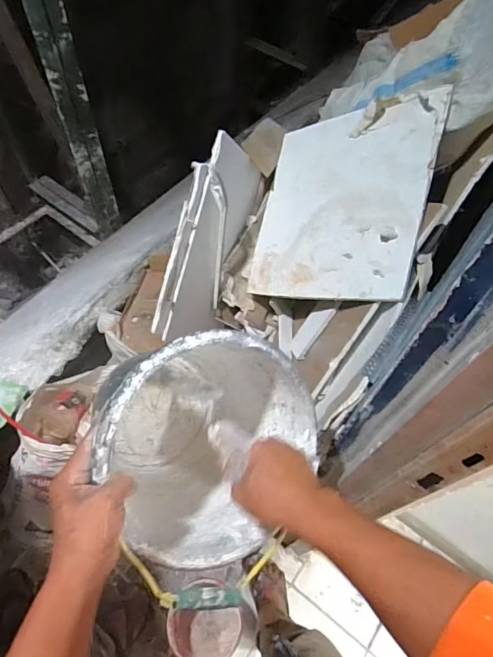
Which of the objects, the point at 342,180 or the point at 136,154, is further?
the point at 136,154

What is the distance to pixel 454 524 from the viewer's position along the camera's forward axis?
1.21 metres

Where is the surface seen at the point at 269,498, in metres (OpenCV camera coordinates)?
(0.023, 0.173, 0.451)

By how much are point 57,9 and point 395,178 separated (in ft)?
3.53

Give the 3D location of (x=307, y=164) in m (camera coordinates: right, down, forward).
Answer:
(0.135, -0.363, 0.982)

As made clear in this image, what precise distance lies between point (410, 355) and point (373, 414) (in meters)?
0.14

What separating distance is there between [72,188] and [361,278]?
5.727 feet

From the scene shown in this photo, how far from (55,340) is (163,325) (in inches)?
14.81

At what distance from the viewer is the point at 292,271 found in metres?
0.94

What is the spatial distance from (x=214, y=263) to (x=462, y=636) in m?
0.78

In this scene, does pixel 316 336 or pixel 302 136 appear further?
pixel 302 136

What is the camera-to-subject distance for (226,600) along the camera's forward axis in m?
0.47

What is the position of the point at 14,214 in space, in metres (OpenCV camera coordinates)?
(-1.074, -0.530, 2.060)

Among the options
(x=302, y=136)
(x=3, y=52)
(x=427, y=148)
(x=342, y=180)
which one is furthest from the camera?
(x=3, y=52)

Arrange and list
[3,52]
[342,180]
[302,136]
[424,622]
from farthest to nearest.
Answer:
1. [3,52]
2. [302,136]
3. [342,180]
4. [424,622]

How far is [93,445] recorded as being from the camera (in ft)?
1.42

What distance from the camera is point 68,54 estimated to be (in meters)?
1.33

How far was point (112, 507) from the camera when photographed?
1.304 ft

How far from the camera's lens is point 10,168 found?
76.56 inches

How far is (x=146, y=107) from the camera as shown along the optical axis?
8.618ft

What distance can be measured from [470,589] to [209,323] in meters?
0.76

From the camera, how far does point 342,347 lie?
0.86 meters
